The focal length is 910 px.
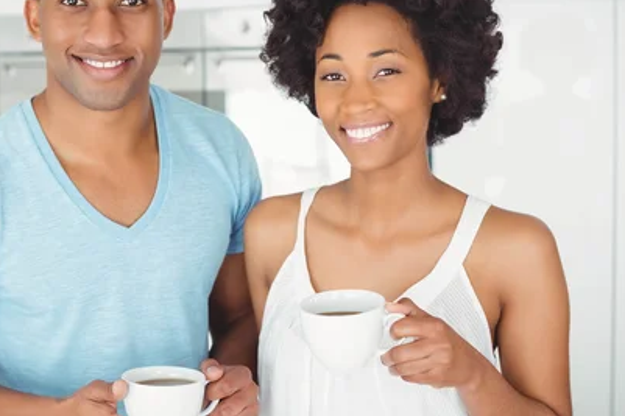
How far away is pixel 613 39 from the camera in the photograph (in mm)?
2363

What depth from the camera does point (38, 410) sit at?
1.04m

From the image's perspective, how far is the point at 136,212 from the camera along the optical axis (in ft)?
4.04

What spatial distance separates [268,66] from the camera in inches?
53.3

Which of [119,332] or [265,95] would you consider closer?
[119,332]

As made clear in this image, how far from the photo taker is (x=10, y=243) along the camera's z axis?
45.2 inches

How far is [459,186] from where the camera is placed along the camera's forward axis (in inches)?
96.7

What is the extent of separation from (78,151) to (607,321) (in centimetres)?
164

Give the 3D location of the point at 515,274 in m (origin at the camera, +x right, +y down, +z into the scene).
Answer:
(0.25, 0.08, 1.13)

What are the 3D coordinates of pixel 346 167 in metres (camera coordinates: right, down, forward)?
(0.09, -0.11, 2.51)

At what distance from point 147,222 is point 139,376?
26cm

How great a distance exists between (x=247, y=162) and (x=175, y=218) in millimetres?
186

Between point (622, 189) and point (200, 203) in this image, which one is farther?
point (622, 189)

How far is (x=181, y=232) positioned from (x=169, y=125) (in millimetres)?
189

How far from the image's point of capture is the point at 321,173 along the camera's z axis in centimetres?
253

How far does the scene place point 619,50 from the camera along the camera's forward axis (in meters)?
2.36

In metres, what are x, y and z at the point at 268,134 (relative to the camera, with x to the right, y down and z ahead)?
(-0.12, -0.21, 2.54)

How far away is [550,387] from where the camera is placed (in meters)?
1.13

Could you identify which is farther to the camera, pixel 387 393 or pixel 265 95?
pixel 265 95

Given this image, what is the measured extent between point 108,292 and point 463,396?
47 cm

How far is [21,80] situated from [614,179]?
171 cm
